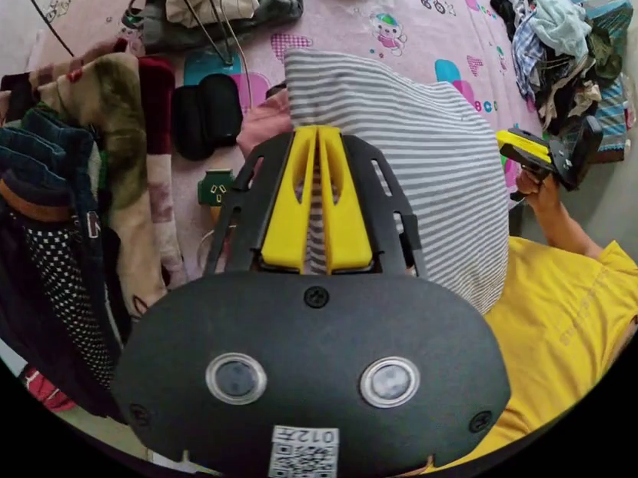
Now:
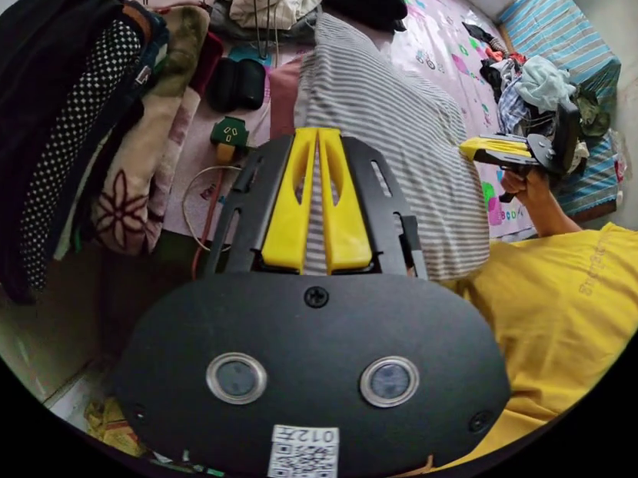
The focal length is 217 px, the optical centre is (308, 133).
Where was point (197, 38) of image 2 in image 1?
[128, 104]
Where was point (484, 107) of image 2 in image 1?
[499, 51]
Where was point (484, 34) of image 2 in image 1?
out of view
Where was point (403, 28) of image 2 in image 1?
out of view
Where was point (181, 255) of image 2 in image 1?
hidden
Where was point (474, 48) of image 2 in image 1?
out of view
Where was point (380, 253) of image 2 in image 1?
on the gripper
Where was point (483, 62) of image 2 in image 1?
out of view
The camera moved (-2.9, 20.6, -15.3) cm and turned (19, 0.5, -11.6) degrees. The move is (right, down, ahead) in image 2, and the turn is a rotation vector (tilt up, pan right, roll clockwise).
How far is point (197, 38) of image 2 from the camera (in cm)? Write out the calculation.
Match in image 1: (128, 104)
Lens distortion: too large to triangulate
Depth by eye ≈ 43.7 cm
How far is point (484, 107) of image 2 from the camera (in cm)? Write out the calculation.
Match in image 1: (499, 51)
Lens distortion: too large to triangulate
Depth by eye ≈ 99.9 cm
